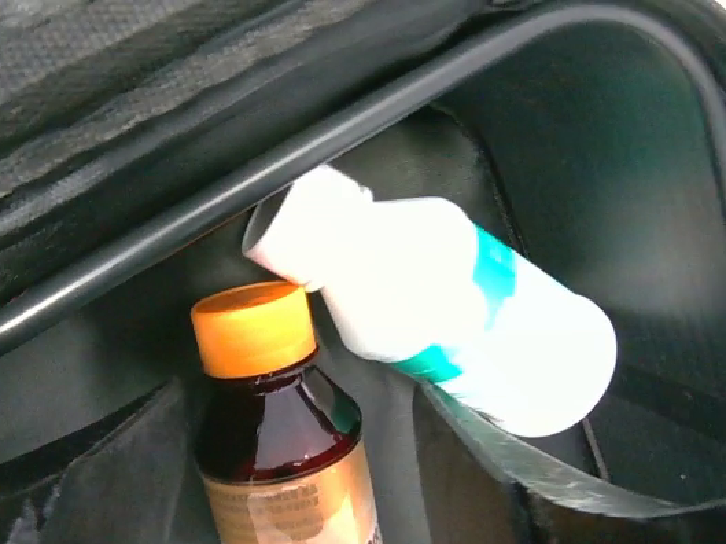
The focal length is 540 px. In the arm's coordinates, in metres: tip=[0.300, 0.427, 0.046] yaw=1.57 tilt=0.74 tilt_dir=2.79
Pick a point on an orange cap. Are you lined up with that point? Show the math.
Orange cap: pixel (255, 333)
Going straight down, the gripper lands at: (300, 393)
Offset right in the image ≈ -0.015 m
Offset up in the image ≈ 0.023 m
Image right, in the arm's axes = (cos(yaw), sin(yaw)) = (cos(1.57), sin(1.57)) = (0.001, 1.000)
Image up, in the arm's axes = (-sin(yaw), cos(yaw)) = (-1.000, 0.001)
Move = offset right × image right + offset up × image up = -0.015 × (0.001, 1.000) + 0.023 × (-1.000, 0.001) = (-0.023, -0.015) m
Goal = tip + move = (0.300, 0.427) + (-0.023, -0.015) = (0.277, 0.412) m
Distance to move = √((-0.023)² + (-0.015)²) = 0.027 m
Lined up (within 0.02 m)? 0.027 ≥ 0.02, so no
